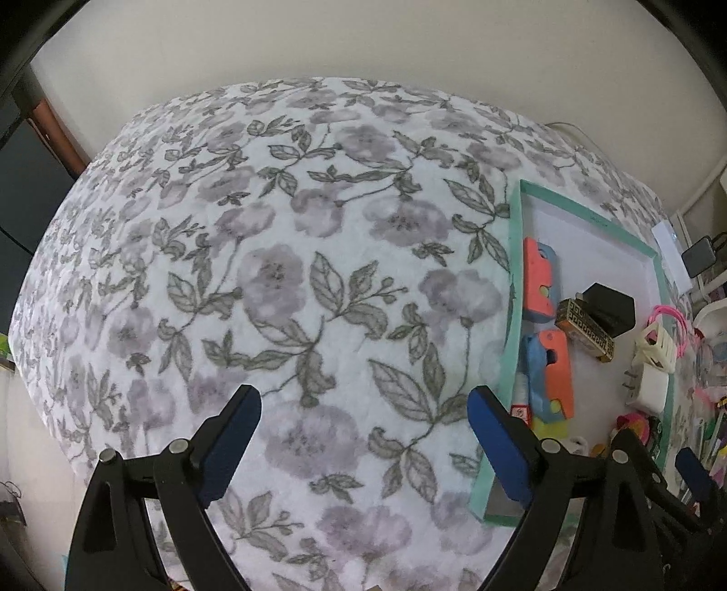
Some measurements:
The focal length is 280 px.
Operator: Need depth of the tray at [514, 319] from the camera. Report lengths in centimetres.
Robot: That's 18.3 centimetres.
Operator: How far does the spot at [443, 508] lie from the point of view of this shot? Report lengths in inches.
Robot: Close to 6.2 inches.
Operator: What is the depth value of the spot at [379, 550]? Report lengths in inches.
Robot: About 5.8 inches.
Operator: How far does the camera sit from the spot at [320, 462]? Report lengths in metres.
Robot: About 0.174 metres.
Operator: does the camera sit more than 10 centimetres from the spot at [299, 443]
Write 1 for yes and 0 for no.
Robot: 1
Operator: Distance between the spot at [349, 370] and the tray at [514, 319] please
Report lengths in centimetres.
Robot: Approximately 12.6 centimetres.
